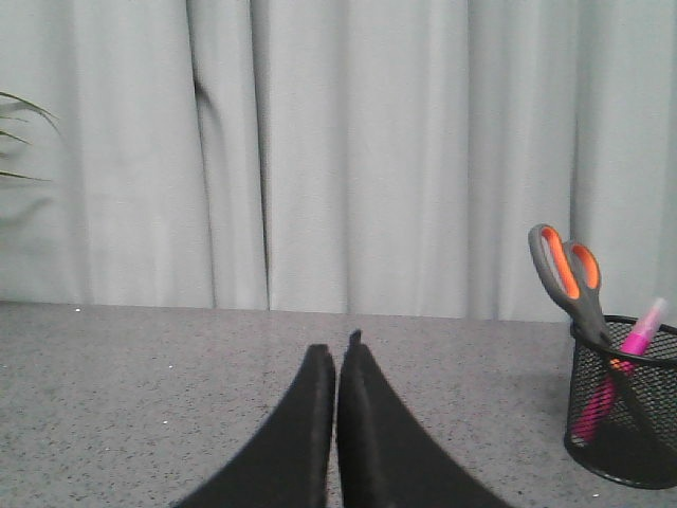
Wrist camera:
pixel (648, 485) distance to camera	14.3 in
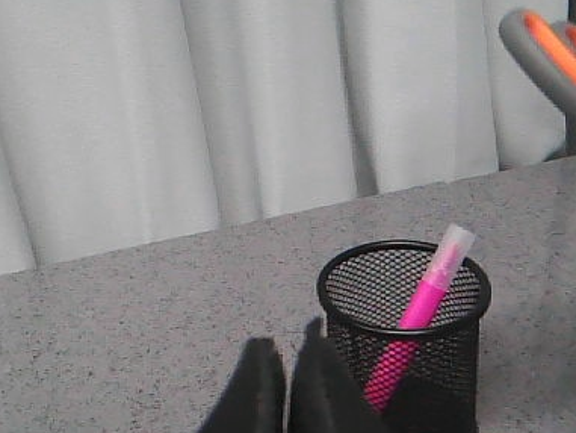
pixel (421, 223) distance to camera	25.9 in
